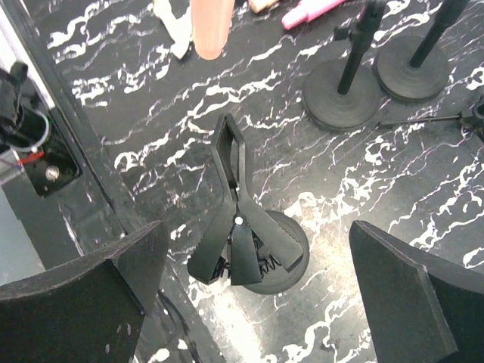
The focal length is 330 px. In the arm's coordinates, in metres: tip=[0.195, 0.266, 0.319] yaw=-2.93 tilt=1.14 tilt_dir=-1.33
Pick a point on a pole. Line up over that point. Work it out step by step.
Pole: pixel (442, 22)
Spot straight below the gripper: (258, 226)
Gap right in the image ~ 0.204 m
Gap up in the image ~ 0.259 m
Image right, in the arm's axes = (cos(yaw), sin(yaw)) = (cos(-2.93), sin(-2.93)) = (-0.978, -0.210)
Image up, in the arm's axes = (-sin(yaw), cos(yaw)) = (0.210, -0.978)
Move = gap right * image right + gap up * image up = 0.204 * (-0.978, -0.210) + 0.259 * (0.210, -0.978) = (-0.145, -0.296) m
Goal = tip + move = (0.195, 0.266) + (-0.145, -0.296) = (0.050, -0.030) m
Length of the move = sqrt((-0.145)**2 + (-0.296)**2) = 0.330 m
Lined up already (within 0.02 m)? 0.330 >= 0.02, so no
